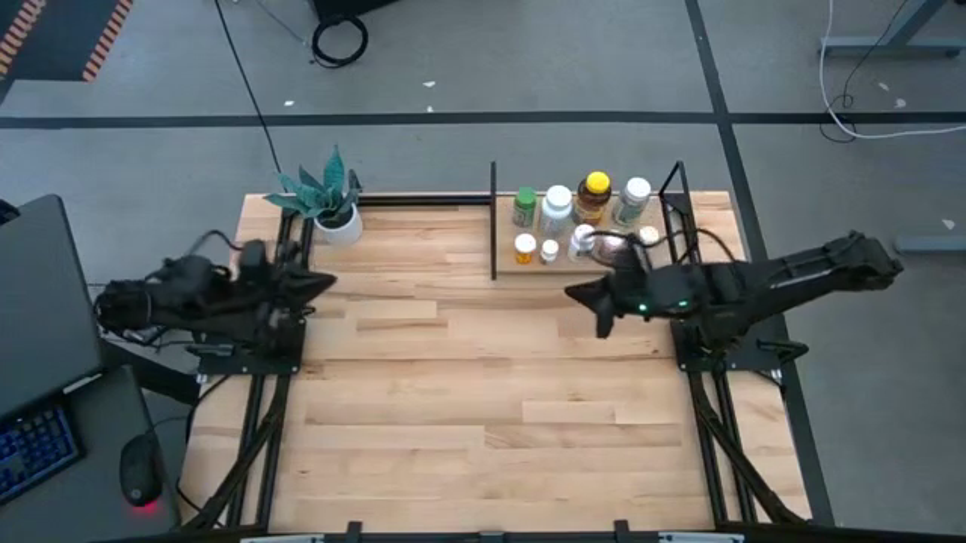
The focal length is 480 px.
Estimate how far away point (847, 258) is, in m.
0.69
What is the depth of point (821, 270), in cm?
69.7
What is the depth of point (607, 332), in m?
0.73
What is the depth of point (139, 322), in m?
0.89
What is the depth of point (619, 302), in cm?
77.0
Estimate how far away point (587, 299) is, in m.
0.81
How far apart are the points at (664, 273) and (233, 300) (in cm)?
64.1
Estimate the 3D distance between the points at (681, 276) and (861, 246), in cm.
32.9
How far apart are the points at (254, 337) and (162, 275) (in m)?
0.25
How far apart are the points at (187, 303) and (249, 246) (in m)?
0.13
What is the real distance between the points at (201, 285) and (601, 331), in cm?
58.6
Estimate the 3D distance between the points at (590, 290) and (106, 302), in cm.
82.1
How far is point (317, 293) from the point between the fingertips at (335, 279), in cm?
3.5
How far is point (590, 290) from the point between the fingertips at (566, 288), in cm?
5.3
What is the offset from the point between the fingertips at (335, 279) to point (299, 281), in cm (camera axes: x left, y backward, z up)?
5.3, 1.0, -0.2
